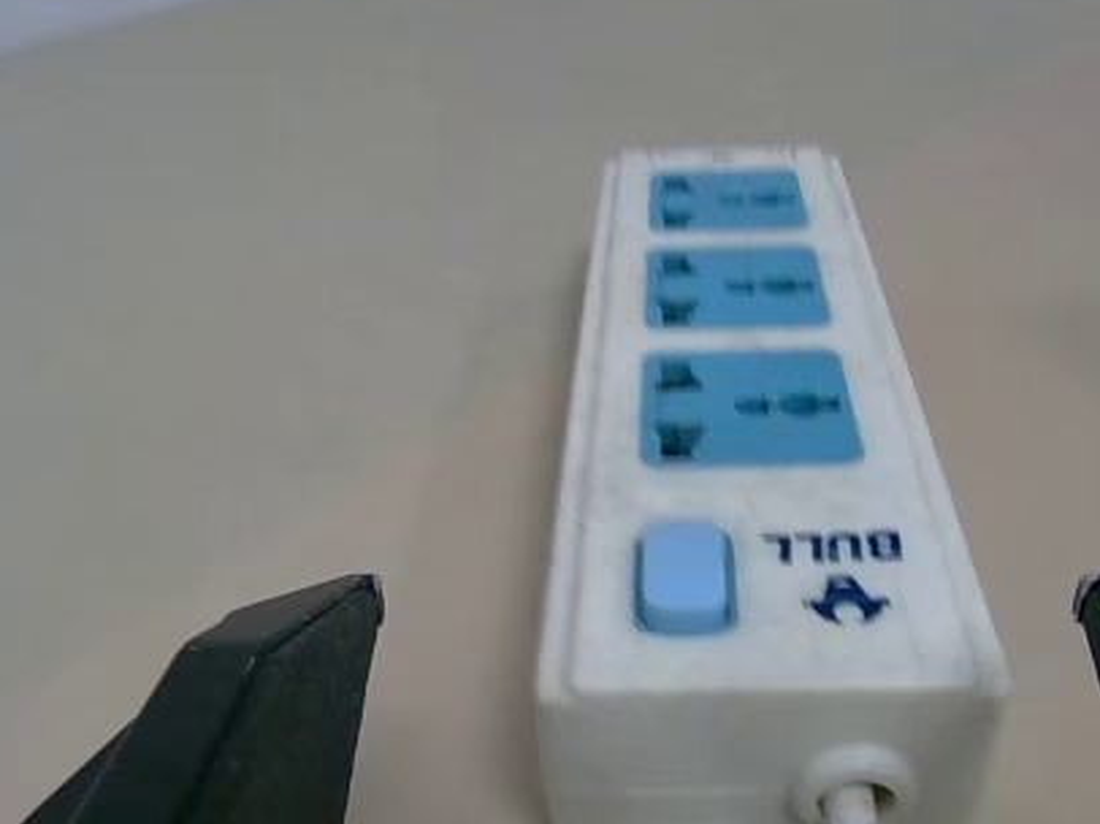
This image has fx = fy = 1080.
the blue switch seen at (684,557) width across	11 mm
the blue switch seen at (684,557) depth value	133 mm
